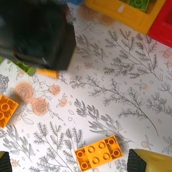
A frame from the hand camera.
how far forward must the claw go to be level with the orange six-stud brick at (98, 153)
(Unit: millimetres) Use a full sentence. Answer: The approach-axis offset between the TCP and the orange six-stud brick at (98, 153) is 135 millimetres.
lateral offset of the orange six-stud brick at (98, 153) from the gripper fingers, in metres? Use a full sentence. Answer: The left-right offset of the orange six-stud brick at (98, 153) with respect to the end effector is 0.045 metres right.
